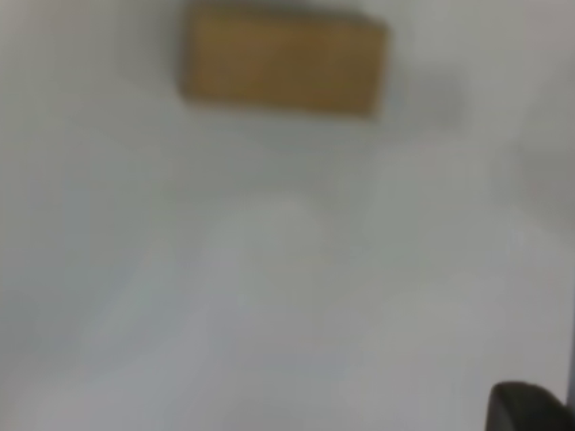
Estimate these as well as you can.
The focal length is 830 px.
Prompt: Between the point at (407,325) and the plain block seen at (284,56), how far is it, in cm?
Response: 12.4 cm

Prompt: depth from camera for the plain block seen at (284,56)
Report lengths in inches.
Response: 10.0 in

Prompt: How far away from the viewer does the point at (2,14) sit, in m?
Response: 0.265 m

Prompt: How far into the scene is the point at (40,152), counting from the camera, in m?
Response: 0.280 m

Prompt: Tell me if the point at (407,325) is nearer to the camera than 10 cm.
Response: no

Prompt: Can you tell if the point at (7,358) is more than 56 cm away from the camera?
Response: no

